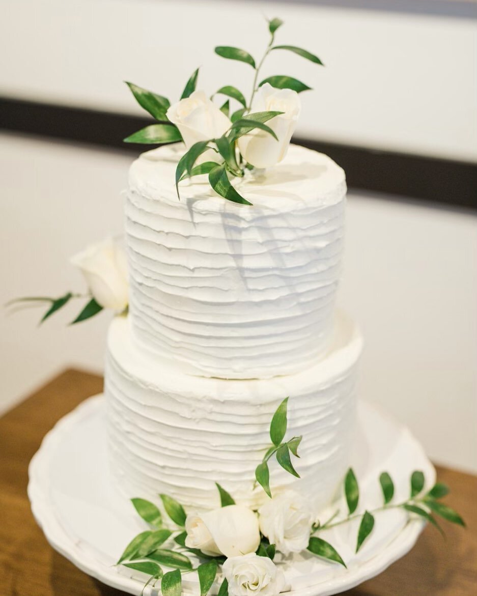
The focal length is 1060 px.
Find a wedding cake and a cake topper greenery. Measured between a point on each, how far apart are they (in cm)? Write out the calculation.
Wedding cake: at (230, 331), depth ~ 78.1 cm
Cake topper greenery: at (226, 125), depth ~ 78.4 cm
Offset in the image plane ~ 15.2 cm
Depth offset = 78.4 - 78.1 = 0.3 cm
Total distance = sqrt(offset in the image plane**2 + depth offset**2) = sqrt(15.2**2 + 0.3**2) = 15.2 cm
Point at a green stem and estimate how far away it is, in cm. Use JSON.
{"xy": [359, 515], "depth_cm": 85.7}
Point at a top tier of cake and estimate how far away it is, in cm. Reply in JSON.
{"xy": [235, 264], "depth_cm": 76.1}
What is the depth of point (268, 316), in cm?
78.2
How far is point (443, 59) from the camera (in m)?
1.124
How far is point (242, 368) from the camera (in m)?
0.796
